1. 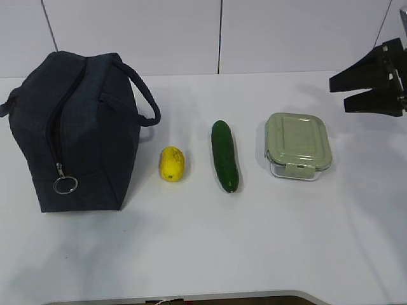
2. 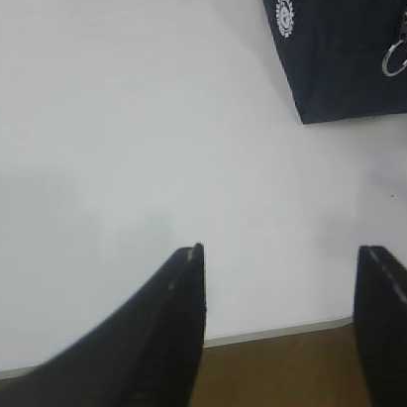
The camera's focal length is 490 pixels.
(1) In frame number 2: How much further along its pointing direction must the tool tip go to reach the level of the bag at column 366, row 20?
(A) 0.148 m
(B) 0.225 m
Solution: (B)
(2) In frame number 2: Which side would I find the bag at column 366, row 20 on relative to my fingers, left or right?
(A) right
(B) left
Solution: (A)
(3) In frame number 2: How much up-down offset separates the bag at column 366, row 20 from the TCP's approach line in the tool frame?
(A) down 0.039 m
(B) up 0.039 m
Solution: (B)
